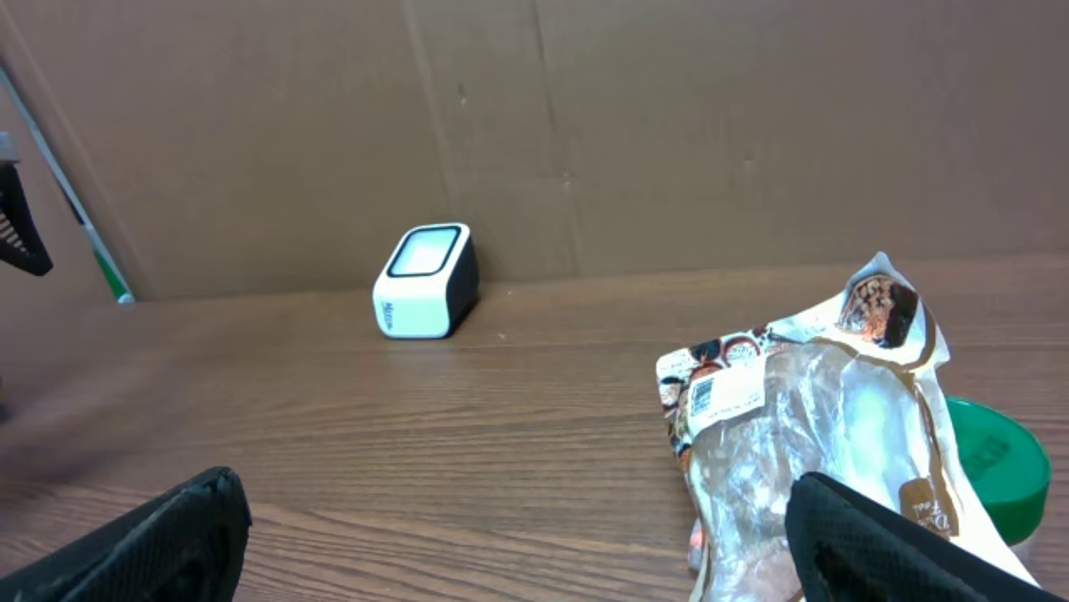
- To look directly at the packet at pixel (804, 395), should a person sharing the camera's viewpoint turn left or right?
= right
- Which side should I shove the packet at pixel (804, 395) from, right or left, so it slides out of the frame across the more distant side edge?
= right
